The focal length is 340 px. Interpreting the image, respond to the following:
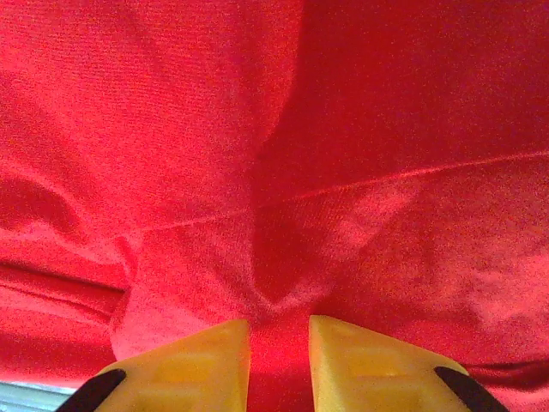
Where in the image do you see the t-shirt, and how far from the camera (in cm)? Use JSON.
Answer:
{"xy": [171, 129], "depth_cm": 6.8}

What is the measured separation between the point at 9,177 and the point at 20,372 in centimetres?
15.0

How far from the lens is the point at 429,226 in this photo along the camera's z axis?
0.230 ft

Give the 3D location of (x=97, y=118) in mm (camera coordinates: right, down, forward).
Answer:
(-39, -19, 73)

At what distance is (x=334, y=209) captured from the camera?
71mm

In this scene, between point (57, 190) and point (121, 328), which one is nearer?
point (57, 190)

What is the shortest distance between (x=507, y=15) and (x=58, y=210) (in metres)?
0.11

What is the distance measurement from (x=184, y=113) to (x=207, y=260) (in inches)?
1.62

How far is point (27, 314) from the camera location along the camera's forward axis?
16.2 cm

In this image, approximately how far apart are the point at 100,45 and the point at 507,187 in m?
0.08

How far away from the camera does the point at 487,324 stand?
84 millimetres

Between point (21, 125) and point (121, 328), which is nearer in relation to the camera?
point (21, 125)

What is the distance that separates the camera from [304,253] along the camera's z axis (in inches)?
3.23

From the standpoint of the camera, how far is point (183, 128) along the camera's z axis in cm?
6.7

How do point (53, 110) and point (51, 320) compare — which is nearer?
point (53, 110)

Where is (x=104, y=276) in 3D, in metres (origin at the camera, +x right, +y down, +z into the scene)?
(-0.066, 0.027, 0.128)

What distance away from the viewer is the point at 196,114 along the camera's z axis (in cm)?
6.4

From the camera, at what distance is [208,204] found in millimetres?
78
